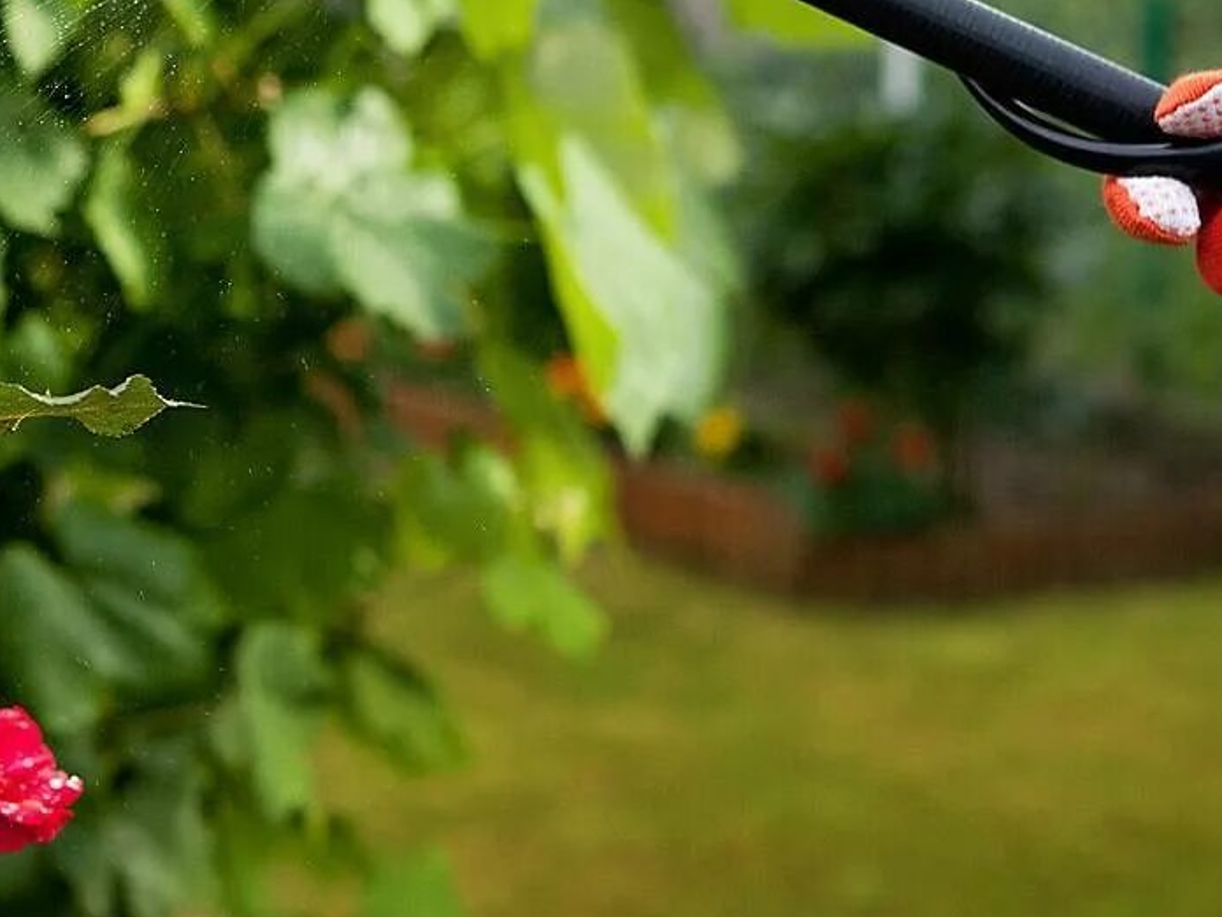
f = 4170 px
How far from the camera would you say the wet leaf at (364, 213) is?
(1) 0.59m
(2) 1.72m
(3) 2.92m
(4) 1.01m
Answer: (2) 1.72m
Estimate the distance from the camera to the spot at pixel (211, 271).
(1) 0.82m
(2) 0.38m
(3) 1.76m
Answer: (3) 1.76m
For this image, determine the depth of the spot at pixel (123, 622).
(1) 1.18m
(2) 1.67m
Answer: (2) 1.67m
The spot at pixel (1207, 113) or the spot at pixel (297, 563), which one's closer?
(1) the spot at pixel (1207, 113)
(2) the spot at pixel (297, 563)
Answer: (1) the spot at pixel (1207, 113)
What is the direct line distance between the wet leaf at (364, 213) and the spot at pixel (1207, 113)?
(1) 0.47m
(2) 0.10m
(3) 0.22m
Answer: (1) 0.47m
